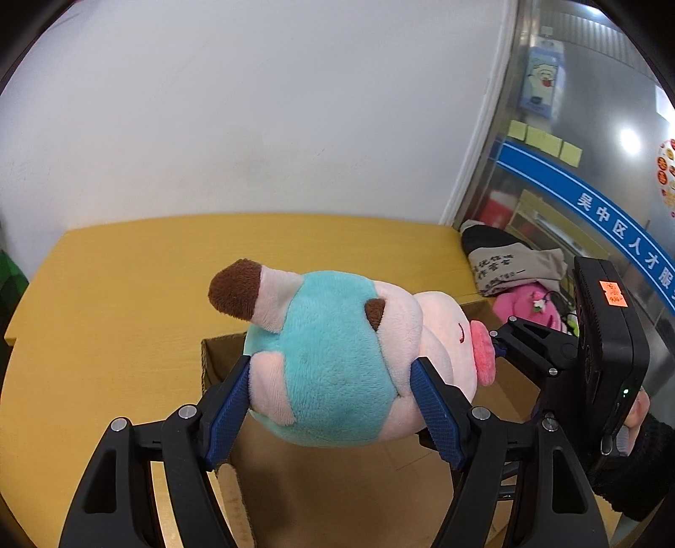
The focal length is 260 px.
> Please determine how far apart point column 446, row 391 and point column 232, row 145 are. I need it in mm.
644
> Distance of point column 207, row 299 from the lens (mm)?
375
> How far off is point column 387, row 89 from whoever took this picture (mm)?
537
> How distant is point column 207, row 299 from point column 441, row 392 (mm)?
378
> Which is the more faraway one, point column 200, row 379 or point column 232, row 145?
point column 232, row 145
